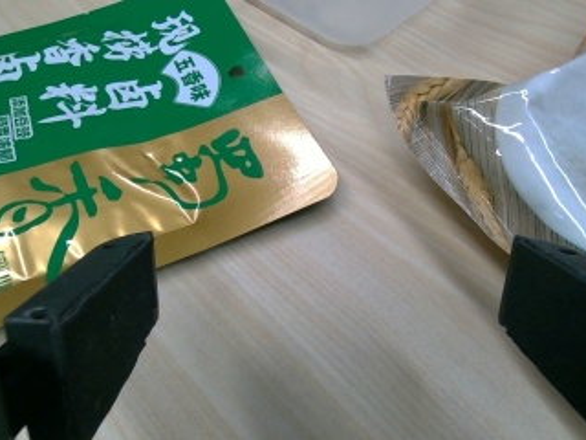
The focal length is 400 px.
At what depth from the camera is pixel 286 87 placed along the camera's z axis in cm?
19.6

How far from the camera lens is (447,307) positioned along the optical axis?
137 millimetres

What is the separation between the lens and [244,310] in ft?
0.442

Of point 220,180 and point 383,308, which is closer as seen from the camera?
point 383,308

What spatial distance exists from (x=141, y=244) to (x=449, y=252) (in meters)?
0.112

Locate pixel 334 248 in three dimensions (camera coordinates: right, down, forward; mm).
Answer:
(15, 11, 148)

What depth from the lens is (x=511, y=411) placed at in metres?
0.119

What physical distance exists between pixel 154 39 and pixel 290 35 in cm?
7.1

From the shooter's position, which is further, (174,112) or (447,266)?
(174,112)

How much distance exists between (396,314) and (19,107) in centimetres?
17.3

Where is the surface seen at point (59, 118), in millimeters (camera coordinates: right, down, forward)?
(-97, -42, 164)

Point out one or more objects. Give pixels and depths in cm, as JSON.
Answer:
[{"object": "green pouch", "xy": [110, 118], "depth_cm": 16.8}, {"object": "white-and-orange pouch", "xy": [579, 173], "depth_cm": 13.1}]

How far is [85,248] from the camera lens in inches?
5.47

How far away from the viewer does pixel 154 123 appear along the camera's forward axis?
0.169 meters

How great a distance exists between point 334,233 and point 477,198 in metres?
0.052

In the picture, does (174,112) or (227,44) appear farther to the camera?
(227,44)

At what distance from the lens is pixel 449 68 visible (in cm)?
20.5

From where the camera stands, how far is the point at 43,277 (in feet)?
0.436
